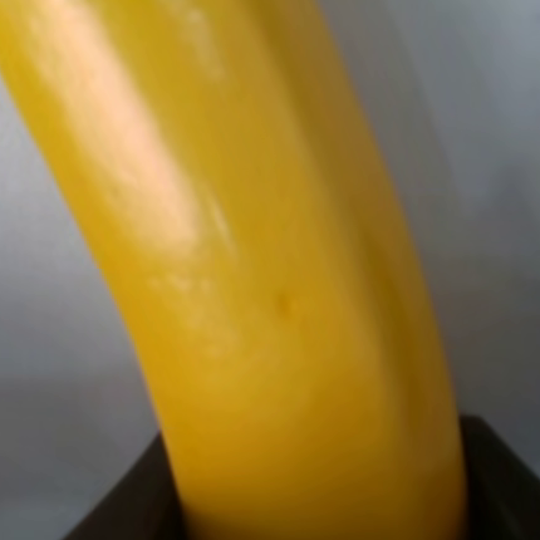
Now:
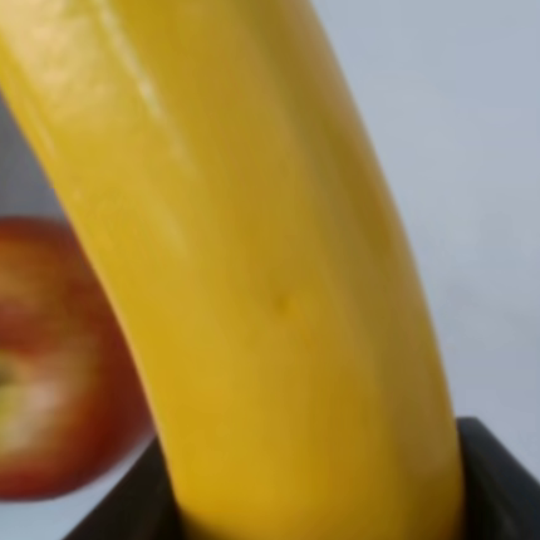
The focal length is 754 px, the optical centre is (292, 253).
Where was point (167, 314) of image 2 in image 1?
moved
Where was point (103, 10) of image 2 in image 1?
moved
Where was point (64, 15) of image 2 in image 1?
moved
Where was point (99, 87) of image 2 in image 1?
moved
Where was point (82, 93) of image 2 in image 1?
moved
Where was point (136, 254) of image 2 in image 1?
moved
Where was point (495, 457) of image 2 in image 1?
on the gripper
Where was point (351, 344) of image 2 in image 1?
moved
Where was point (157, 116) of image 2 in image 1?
moved
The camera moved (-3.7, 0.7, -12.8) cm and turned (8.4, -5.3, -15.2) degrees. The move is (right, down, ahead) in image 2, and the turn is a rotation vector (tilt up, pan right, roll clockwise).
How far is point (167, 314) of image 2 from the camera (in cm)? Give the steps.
In image 1: it moved, so can't triangulate
Depth ≈ 7.8 cm
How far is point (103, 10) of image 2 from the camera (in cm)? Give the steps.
In image 1: it moved, so can't triangulate
Depth ≈ 7.0 cm
